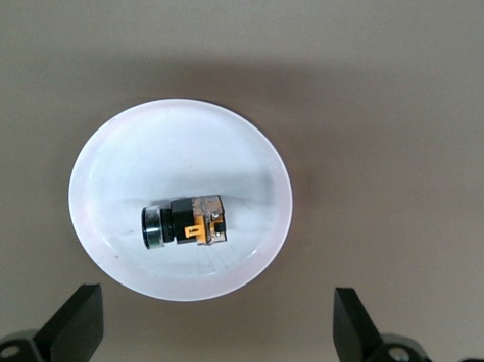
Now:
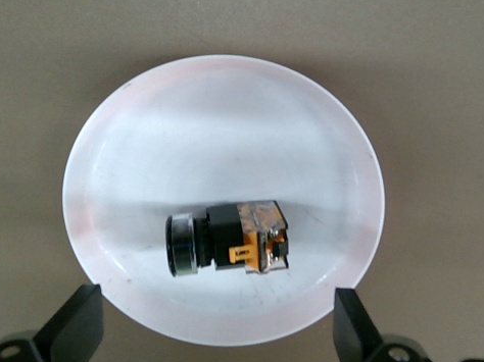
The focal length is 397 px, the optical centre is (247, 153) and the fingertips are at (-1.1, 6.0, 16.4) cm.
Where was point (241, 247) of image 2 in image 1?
[193, 226]
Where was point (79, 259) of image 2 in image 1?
[81, 241]
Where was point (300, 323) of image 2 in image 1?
[241, 282]
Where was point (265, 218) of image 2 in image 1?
[210, 207]
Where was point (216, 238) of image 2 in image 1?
[175, 221]
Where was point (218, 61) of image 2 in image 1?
[174, 102]
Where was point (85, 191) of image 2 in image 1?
[84, 193]
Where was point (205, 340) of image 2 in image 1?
[173, 296]
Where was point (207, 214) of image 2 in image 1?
[171, 206]
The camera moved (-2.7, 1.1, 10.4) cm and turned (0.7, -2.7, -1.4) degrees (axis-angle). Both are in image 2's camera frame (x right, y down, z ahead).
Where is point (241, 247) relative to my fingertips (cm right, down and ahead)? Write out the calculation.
Match in image 1: (193, 226)
Lens distortion: small
Without the rotation = (193, 226) rotated by (-0.7, 2.7, 1.4) degrees = (210, 230)
Shift in x = 210 - 241 = -31 px
Pixels from centre = 210 - 247 = -37 px
Depth = (focal length * move right - pixels from centre * move ahead) / shift = (397 * (-2.7) - (-37) * 10.4) / (-31) = (-1071.9 - (-384.8)) / (-31) = -687.1 / (-31) = 22.2 cm
Right of the camera = (x - centre x) * depth / focal length = (241 - 247) * 22.2 / 397 = -0.3 cm
Down from the camera = (y - centre y) * depth / focal length = (247 - 153) * 22.2 / 397 = 5.3 cm
Offset = (right, down, depth) - fingertips = (-0.3, 5.3, 22.2) - (-1.1, 6.0, 16.4) = (0.8, -0.7, 5.8) cm
Is that point where the fingertips would close? no
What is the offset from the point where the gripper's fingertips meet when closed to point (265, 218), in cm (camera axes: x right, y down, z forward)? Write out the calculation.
Match in image 1: (210, 207)
Lens distortion: small
Without the rotation = (210, 207) rotated by (-0.7, 2.7, 1.4) degrees = (227, 211)
Shift in x = 227 - 265 = -38 px
Pixels from centre = 227 - 247 = -20 px
Depth = (focal length * move right - pixels from centre * move ahead) / shift = (397 * (-2.7) - (-20) * 10.4) / (-38) = (-1071.9 - (-208)) / (-38) = -863.9 / (-38) = 22.7 cm
Right of the camera = (x - centre x) * depth / focal length = (265 - 247) * 22.7 / 397 = 1.0 cm
Down from the camera = (y - centre y) * depth / focal length = (218 - 153) * 22.7 / 397 = 3.7 cm
Offset = (right, down, depth) - fingertips = (1.0, 3.7, 22.7) - (-1.1, 6.0, 16.4) = (2.1, -2.3, 6.3) cm
Is that point where the fingertips would close? no
